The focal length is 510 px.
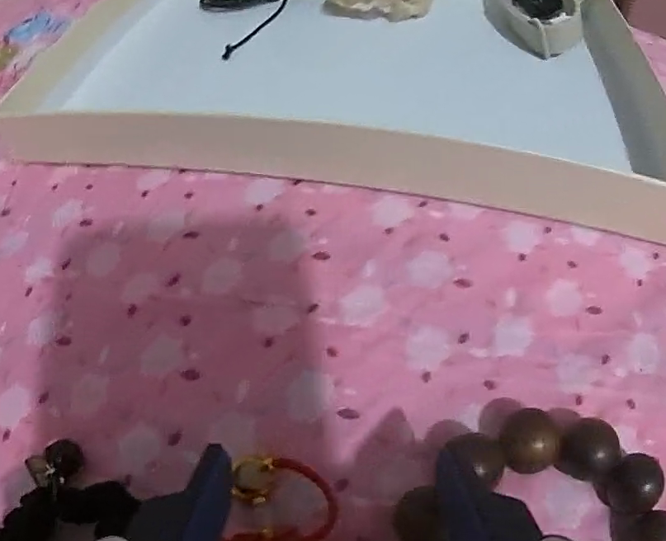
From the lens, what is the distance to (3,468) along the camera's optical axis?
0.133 meters

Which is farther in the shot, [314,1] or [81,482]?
[314,1]

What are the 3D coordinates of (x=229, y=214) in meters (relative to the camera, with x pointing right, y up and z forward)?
(-0.041, 0.023, 0.197)

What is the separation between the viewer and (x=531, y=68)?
0.262 metres

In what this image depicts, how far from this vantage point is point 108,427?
143 millimetres

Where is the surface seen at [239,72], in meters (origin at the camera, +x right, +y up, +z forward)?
(-0.050, 0.108, 0.257)

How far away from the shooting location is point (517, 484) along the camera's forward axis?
0.434 ft

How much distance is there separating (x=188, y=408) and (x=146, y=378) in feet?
0.062

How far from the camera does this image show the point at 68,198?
0.207m

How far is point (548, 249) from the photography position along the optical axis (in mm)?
185

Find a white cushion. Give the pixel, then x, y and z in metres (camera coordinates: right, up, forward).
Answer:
(550, 35), at (0.125, 0.139, 0.255)

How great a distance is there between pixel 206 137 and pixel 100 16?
0.531 ft

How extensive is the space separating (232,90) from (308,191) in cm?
8.7

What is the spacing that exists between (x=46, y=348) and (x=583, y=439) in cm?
17.9

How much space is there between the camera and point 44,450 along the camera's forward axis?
0.431ft

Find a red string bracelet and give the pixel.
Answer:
[285,521]

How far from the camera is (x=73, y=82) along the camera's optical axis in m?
0.258

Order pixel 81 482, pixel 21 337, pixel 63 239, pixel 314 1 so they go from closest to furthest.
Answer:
1. pixel 81 482
2. pixel 21 337
3. pixel 63 239
4. pixel 314 1

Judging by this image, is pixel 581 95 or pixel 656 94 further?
pixel 581 95

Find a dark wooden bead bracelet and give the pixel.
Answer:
(589,449)
